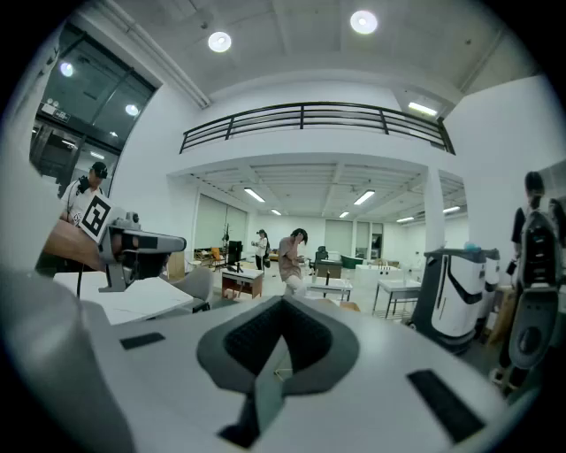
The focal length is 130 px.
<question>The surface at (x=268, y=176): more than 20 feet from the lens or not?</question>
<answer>No</answer>
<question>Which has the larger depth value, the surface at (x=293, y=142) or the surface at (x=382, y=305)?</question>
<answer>The surface at (x=382, y=305)</answer>
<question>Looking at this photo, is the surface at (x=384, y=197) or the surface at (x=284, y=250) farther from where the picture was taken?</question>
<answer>The surface at (x=384, y=197)</answer>
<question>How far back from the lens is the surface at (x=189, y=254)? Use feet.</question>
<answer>11.2 feet</answer>
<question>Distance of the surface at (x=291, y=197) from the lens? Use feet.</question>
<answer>16.0 feet</answer>
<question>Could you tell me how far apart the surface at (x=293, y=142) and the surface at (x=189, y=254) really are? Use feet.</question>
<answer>12.9 feet</answer>
